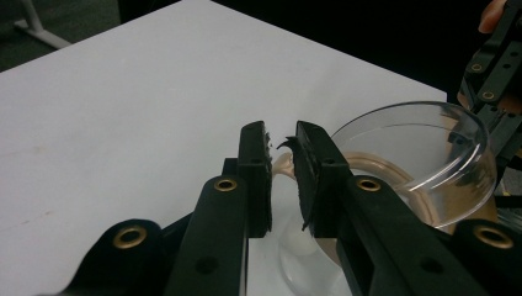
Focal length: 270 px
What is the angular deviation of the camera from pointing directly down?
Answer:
~44°.
